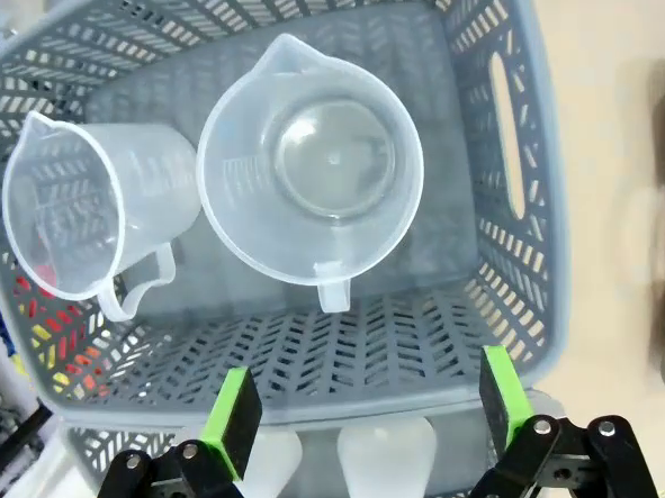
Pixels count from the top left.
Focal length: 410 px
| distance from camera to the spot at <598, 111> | 9.7 in |
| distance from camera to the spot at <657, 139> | 9.6 in |
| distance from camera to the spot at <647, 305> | 11.0 in |
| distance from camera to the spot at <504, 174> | 7.9 in |
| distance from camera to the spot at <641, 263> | 10.7 in |
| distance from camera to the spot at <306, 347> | 9.4 in |
